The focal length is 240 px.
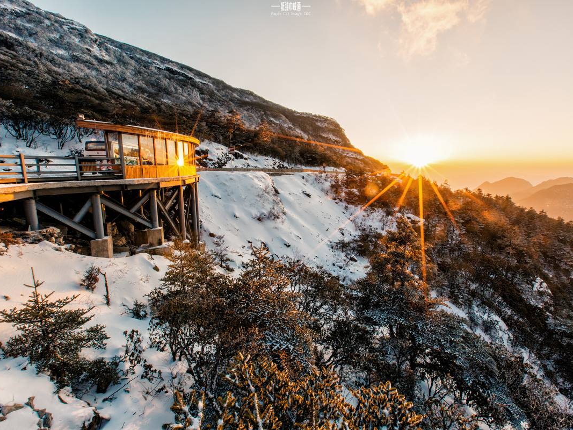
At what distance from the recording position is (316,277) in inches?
573

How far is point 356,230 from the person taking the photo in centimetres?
3087

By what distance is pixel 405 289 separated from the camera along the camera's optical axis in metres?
11.4

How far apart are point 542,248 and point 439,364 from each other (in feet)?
130

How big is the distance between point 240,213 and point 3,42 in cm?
5882

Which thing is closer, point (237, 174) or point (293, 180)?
point (237, 174)

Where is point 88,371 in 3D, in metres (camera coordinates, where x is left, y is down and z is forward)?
(4.13, 3.25, 5.08)

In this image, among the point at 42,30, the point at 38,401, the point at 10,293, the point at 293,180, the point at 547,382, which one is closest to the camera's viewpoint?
the point at 38,401

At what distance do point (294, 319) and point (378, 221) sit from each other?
3001cm

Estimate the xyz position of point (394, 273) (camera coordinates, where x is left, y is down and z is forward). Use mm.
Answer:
(-5573, 3014, 12187)

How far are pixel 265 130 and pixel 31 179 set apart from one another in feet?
154

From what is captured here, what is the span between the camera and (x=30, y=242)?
7.92 m

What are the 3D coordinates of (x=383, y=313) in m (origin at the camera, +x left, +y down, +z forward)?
(-4.58, 4.64, 11.20)

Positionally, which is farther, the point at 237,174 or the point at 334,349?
the point at 237,174

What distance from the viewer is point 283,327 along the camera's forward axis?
21.9 feet

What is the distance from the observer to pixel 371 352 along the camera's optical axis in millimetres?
10515

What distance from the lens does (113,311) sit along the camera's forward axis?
7.34 meters

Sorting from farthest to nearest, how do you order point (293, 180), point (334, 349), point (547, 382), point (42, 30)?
point (42, 30)
point (293, 180)
point (547, 382)
point (334, 349)

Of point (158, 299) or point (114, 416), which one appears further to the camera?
point (158, 299)

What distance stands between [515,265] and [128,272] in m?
39.2

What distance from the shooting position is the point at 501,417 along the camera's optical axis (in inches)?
350

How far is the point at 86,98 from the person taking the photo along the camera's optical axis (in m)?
36.7

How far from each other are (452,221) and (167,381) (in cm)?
4282
